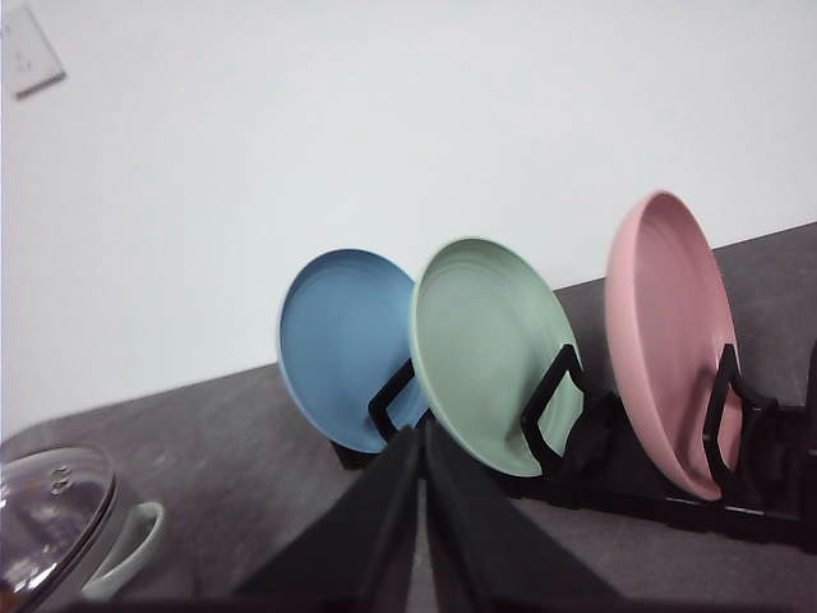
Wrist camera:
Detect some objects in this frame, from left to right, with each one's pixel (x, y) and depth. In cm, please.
1. pot with glass lid: [72, 529], 48.0 cm
2. blue plate: [344, 318], 56.8 cm
3. green plate: [485, 327], 49.8 cm
4. pink plate: [669, 322], 42.5 cm
5. black dish rack: [771, 493], 37.1 cm

